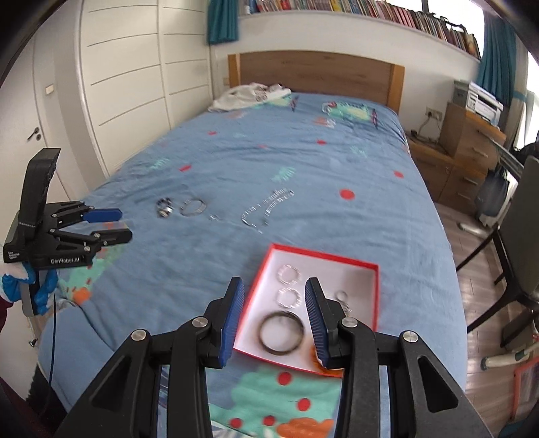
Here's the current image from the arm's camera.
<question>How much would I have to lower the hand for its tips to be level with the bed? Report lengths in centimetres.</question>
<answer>21.3</answer>
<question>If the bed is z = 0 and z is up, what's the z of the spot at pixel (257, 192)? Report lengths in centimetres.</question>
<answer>0.0</answer>
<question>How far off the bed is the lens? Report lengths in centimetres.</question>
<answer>33.1</answer>
